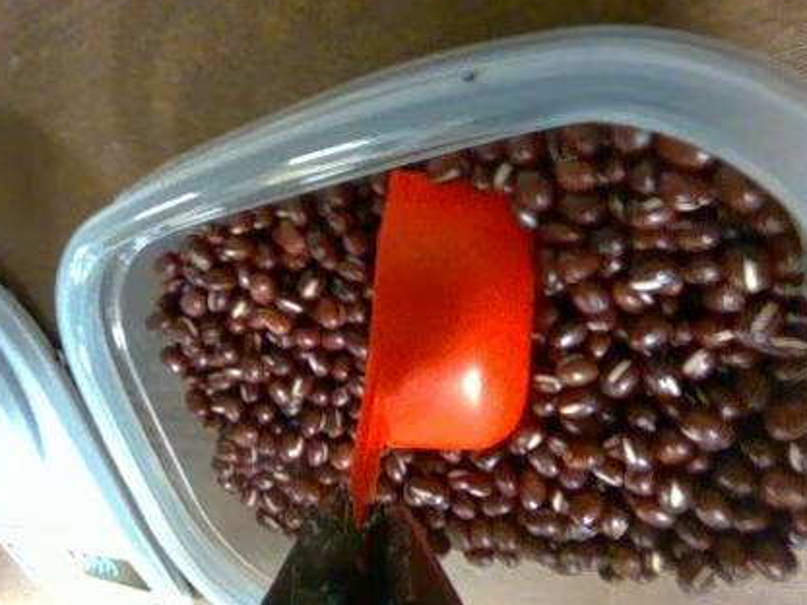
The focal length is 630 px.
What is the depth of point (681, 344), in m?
0.11
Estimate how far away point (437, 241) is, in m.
0.11
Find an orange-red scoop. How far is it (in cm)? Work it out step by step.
Location: (454, 249)
Edge pixels: (372, 345), (528, 362)
Size in pixels = sqrt((528 - 372)**2 + (362 - 345)**2) = 157 px
Physical size ~ 2.9 cm
Distance from the camera = focal length * physical size / size in pixels = 630 * 2.9 / 157 = 11.6 cm
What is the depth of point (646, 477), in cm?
11.4
